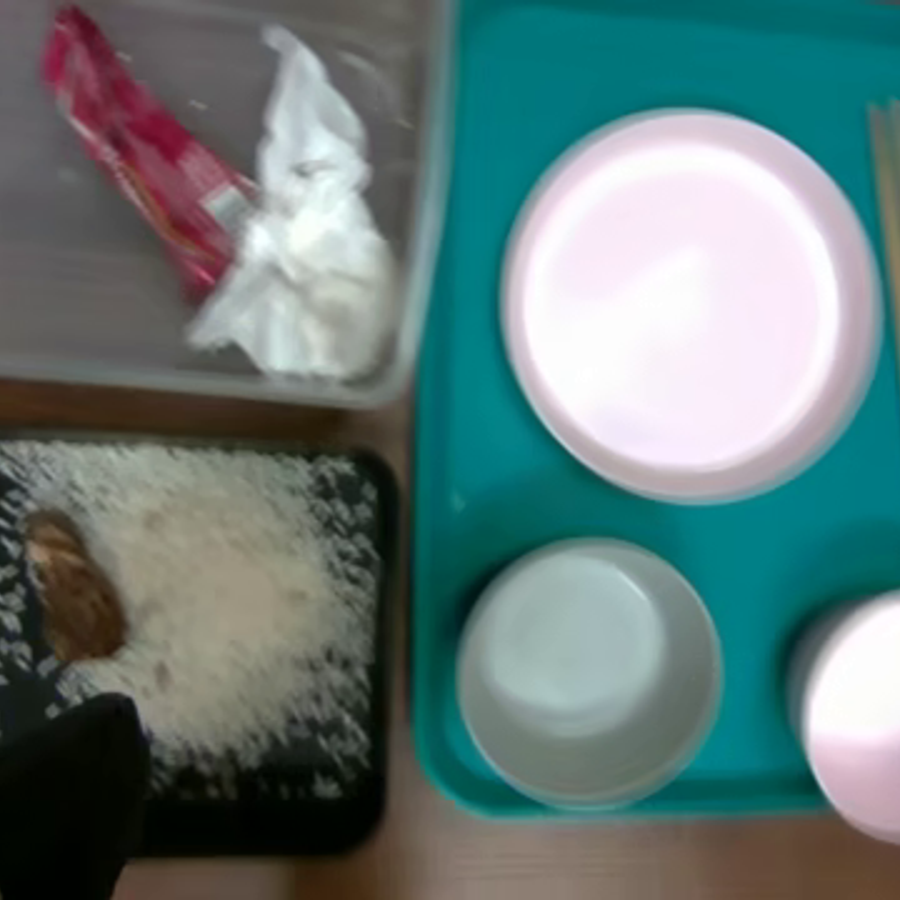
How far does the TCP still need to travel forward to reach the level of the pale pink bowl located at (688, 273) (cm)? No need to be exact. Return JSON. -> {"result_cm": 33}
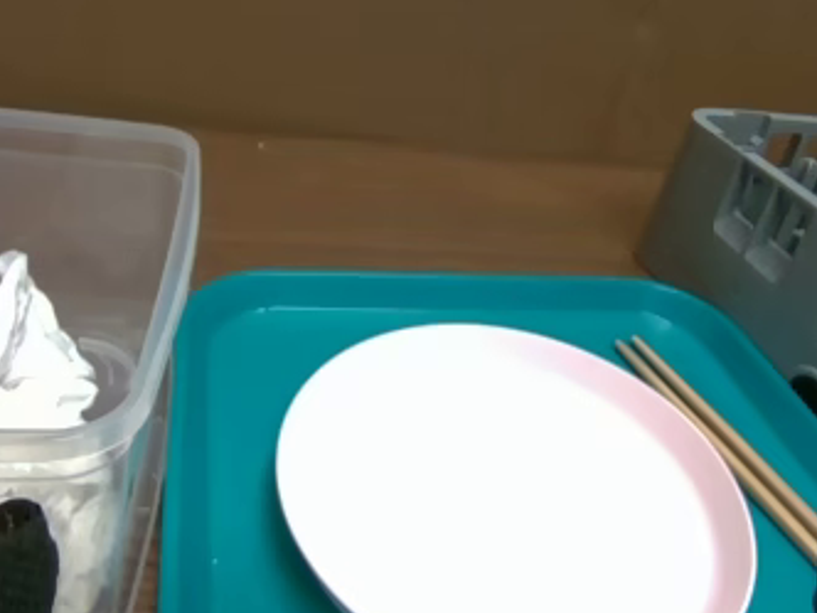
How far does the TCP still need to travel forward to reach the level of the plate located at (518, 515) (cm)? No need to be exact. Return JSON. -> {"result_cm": 17}
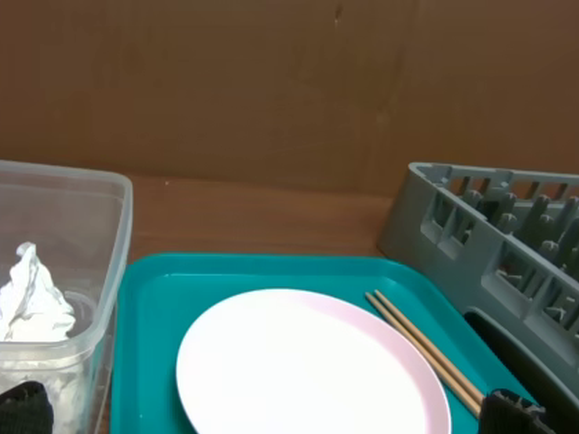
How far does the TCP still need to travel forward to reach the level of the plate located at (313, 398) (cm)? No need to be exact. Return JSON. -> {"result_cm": 16}
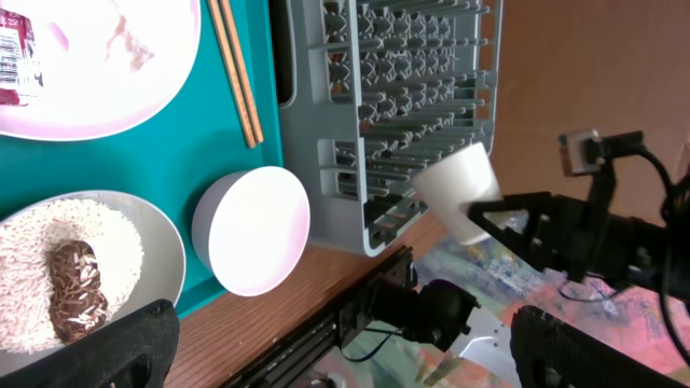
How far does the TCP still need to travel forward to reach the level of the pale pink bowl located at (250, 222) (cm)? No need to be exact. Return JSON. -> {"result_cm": 24}
